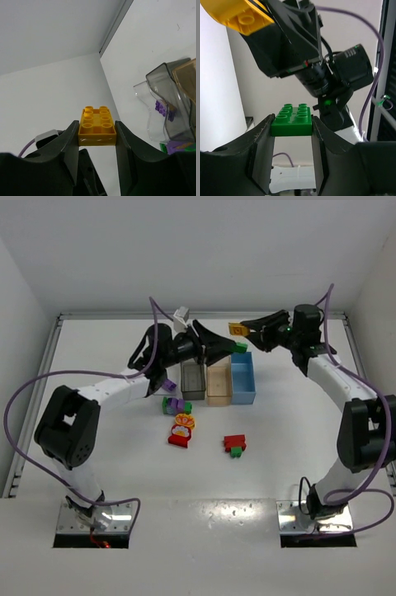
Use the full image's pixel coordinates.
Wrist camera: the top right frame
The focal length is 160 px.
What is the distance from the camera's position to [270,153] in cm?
11.4

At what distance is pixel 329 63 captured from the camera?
28.4 cm

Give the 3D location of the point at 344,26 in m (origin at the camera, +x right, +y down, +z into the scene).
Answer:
(0.171, -0.267, 0.591)

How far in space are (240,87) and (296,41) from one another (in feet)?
1.987

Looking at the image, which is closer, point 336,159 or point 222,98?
point 336,159

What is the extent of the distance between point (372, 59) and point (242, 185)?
26.38 inches

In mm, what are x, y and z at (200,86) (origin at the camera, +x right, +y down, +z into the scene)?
(-263, -31, 431)

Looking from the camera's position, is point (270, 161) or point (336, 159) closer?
point (336, 159)

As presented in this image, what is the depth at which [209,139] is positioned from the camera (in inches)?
18.13

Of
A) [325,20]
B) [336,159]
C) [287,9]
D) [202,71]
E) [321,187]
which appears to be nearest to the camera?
[336,159]

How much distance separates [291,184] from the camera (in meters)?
0.473

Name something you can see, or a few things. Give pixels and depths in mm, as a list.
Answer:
- green lego [292, 120]: 134 mm

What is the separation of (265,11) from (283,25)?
23 mm

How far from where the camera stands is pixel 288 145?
2.723 feet

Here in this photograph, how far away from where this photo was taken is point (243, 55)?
66.0 cm

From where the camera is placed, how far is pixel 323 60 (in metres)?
0.257

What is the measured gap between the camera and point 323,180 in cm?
6.9

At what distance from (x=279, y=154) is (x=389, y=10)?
11.154 ft
